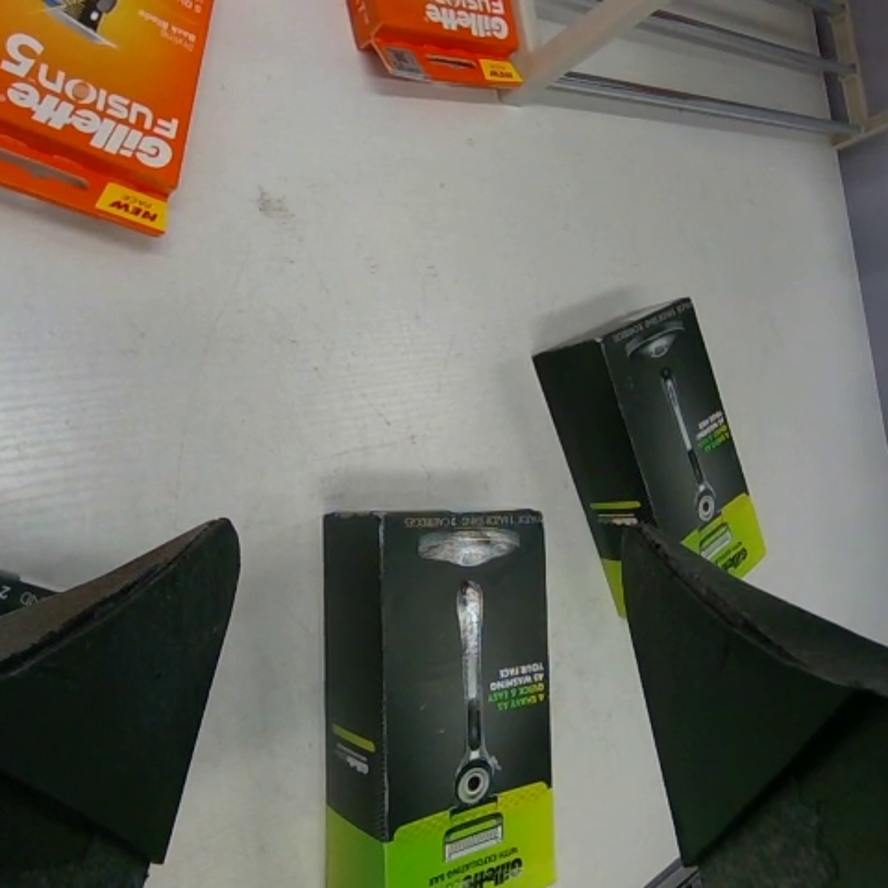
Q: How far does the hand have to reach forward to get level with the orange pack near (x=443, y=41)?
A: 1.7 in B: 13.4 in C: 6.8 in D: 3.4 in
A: B
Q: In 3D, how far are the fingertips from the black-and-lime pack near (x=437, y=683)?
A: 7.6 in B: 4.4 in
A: A
